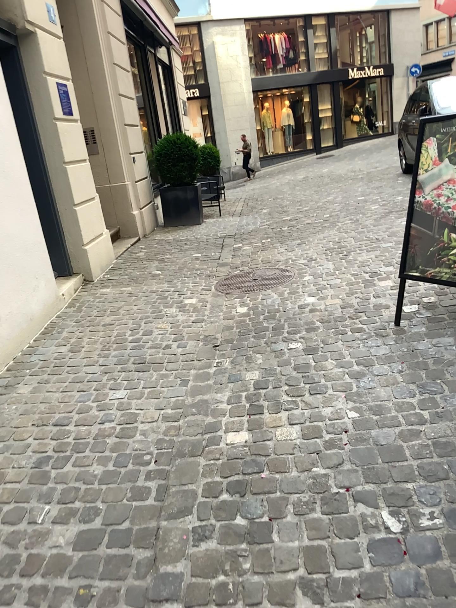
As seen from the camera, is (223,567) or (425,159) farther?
(425,159)

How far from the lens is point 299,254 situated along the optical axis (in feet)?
15.4

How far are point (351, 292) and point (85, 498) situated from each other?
7.45ft

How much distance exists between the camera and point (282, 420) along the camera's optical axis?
89.3 inches

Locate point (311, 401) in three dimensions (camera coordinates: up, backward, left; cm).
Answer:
(-49, -236, -39)

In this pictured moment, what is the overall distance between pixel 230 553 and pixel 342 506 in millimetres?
420

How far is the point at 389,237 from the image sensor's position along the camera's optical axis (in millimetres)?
4672

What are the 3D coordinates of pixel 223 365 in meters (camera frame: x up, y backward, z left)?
(-0.39, -2.86, 0.02)

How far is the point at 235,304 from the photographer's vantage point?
148 inches

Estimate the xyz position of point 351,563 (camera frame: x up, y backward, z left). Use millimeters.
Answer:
(-828, -1575, -389)

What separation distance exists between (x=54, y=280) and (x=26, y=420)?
2.03 m

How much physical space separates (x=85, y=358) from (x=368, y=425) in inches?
71.9

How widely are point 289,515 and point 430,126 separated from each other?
2115 mm

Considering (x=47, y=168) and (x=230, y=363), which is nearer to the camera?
(x=230, y=363)

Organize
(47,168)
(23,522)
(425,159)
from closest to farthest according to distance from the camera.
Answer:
(23,522) → (425,159) → (47,168)

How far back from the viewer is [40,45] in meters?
4.28

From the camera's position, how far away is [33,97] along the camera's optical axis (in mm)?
4184

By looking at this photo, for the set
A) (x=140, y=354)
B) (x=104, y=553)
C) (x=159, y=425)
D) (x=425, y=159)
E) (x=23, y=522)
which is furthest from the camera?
(x=140, y=354)

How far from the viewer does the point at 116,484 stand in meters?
2.06

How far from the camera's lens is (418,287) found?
3.37 metres

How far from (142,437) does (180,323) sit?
1.32m

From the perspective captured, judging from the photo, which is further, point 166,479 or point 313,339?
point 313,339

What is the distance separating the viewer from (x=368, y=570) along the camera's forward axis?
1.54 metres
